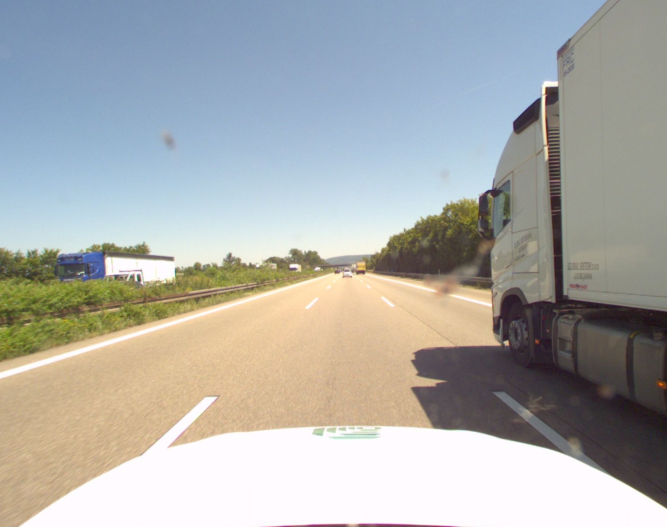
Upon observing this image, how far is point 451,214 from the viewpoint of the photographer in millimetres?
51638

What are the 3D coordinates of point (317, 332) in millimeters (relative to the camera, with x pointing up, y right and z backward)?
(-1640, -363, -10219)

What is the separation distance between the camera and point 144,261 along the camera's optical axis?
40992 millimetres

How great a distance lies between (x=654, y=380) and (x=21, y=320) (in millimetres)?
10396

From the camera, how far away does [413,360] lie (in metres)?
7.06

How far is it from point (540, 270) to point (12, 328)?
944 centimetres

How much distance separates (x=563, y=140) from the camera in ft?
16.4

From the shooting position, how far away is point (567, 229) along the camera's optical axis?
4894 mm

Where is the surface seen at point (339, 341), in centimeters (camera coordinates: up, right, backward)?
(-162, 13, -892)

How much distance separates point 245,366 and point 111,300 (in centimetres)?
743

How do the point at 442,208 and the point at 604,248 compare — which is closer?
the point at 604,248

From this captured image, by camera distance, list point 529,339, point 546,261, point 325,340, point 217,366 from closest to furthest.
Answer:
point 546,261, point 529,339, point 217,366, point 325,340

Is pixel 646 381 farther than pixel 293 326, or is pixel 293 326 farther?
pixel 293 326

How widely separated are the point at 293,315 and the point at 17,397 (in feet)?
30.6

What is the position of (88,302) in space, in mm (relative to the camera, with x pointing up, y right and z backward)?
(-1004, -6357, -11220)

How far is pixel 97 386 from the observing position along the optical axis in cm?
579

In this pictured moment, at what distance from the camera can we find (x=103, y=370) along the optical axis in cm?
671

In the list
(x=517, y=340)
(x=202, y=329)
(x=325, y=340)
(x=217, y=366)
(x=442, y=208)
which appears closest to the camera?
(x=517, y=340)

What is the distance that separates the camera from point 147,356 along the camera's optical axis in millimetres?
7729

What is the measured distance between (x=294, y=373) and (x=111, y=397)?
240 centimetres

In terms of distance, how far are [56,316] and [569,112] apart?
10857 millimetres

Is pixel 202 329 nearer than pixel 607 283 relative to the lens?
No

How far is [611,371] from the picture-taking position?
415cm
